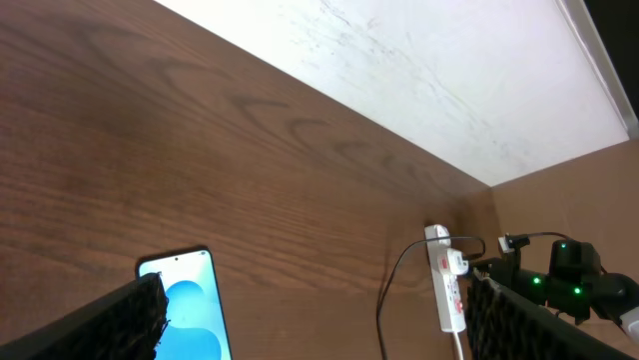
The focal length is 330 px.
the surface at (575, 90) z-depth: 63.3 centimetres
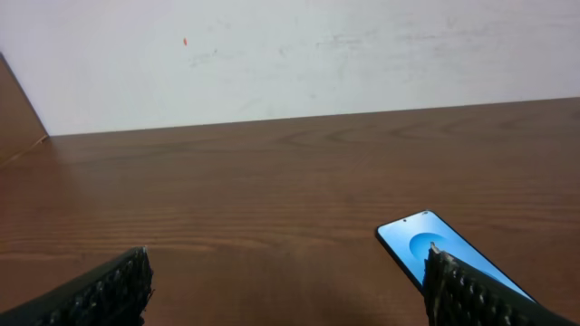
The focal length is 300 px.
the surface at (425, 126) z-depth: 53.5 centimetres
